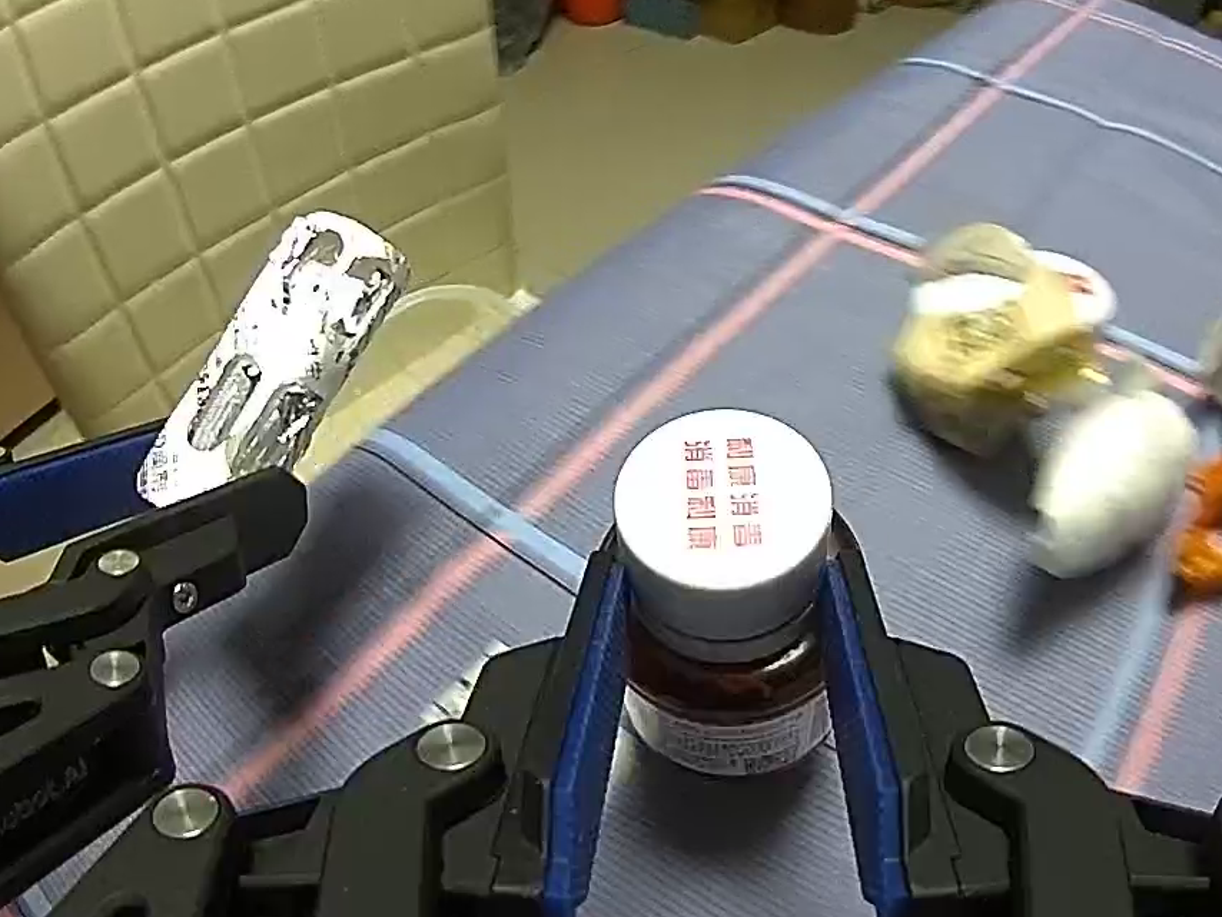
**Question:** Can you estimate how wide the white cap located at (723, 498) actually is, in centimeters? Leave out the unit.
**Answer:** 2.7

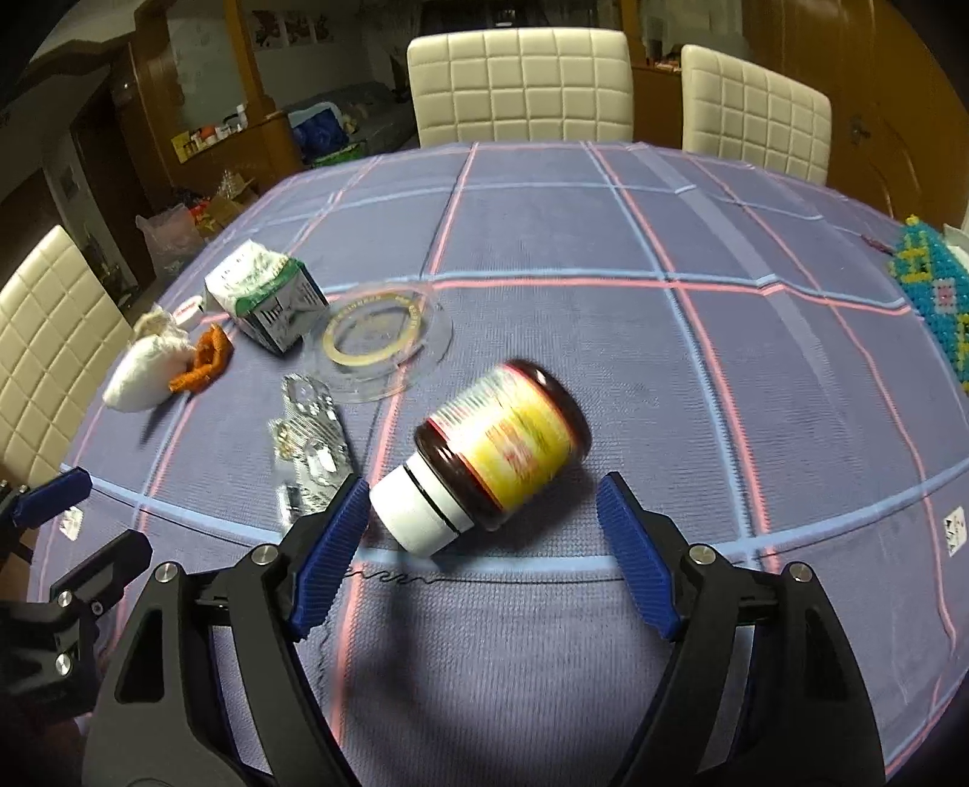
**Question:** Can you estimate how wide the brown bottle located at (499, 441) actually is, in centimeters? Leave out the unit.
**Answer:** 3.8

